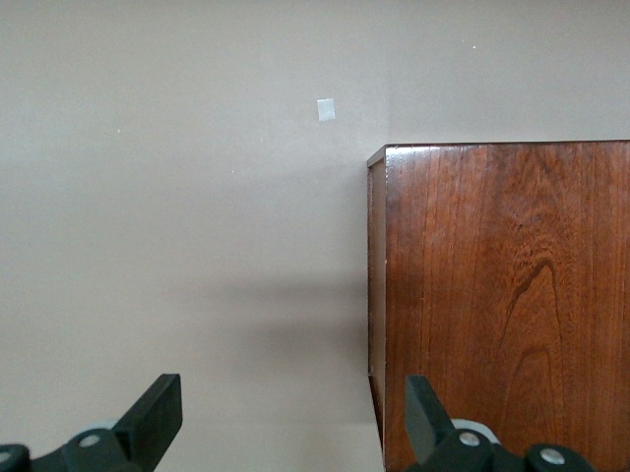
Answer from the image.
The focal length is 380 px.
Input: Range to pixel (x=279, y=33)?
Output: 546 millimetres.
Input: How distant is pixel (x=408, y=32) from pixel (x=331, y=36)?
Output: 110 millimetres.
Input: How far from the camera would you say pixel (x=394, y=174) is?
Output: 364 millimetres.
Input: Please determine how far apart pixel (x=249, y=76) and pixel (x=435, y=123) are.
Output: 281 millimetres.
